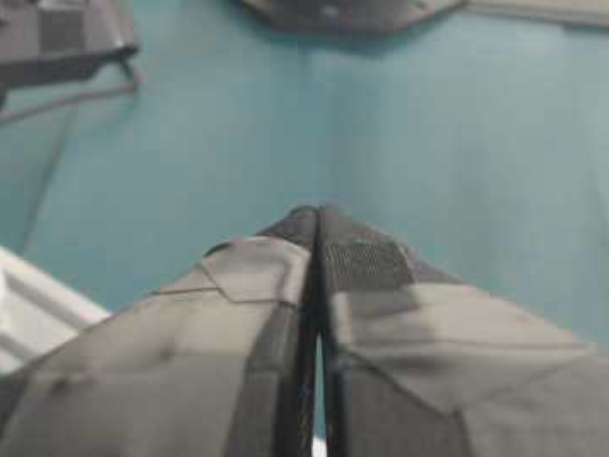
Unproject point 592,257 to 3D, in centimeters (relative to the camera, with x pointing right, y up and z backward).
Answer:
(16.6, -1.7, -62.7)

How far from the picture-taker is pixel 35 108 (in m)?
0.692

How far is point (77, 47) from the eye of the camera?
44.8 centimetres

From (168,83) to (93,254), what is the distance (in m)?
0.168

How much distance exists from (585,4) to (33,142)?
442 millimetres

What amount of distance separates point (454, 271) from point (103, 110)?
0.249 m

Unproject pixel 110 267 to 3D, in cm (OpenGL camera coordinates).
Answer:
(-10.5, -2.1, -59.2)

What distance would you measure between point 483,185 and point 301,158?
113mm

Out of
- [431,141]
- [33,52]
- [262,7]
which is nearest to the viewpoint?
[33,52]

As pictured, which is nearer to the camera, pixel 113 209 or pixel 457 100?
pixel 113 209

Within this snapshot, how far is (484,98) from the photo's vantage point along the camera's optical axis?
73.7 centimetres

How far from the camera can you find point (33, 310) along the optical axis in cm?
52.7

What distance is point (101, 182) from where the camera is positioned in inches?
25.34

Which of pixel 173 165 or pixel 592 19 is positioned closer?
pixel 173 165

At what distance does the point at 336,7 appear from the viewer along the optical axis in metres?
0.785

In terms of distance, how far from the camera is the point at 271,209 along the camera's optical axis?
637 millimetres

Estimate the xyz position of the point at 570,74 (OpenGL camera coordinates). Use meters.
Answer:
(0.189, 0.110, -0.768)

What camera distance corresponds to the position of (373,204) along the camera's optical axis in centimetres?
64.6

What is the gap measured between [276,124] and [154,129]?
0.253 feet

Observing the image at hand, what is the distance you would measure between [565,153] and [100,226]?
0.982 ft

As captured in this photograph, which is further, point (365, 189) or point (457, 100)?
point (457, 100)

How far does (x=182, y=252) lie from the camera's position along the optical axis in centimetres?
60.5

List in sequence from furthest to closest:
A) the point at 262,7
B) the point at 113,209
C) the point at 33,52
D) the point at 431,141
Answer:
the point at 262,7, the point at 431,141, the point at 113,209, the point at 33,52
